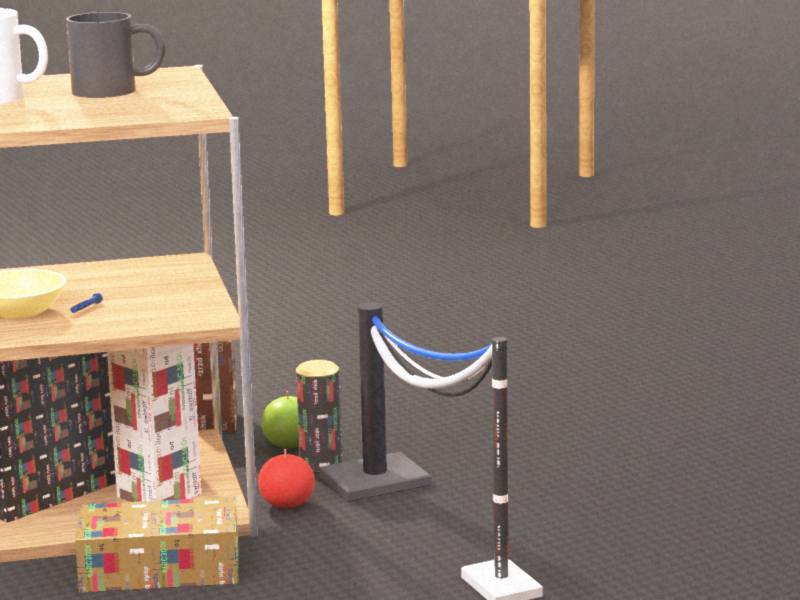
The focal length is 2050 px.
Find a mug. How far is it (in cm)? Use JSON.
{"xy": [12, 56], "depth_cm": 233.9}
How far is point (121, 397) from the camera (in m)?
2.407
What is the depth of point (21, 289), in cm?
241.4
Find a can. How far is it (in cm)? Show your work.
Pixel: (319, 413)
Endpoints: (316, 360), (321, 466)
Size in pixels = sqrt((321 - 316)^2 + (466 - 360)^2) = 106 px
Real size: about 13.2 cm
Depth = focal length * real size / size in pixels = 2050 * 13.2 / 106 = 255.3 cm
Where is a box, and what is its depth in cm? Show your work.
Pixel: (155, 423)
Endpoints: (112, 426), (197, 421)
Size in pixels = sqrt((197 - 112)^2 + (426 - 421)^2) = 85 px
Real size: about 10.0 cm
Depth = focal length * real size / size in pixels = 2050 * 10.0 / 85 = 241.2 cm
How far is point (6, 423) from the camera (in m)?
2.364
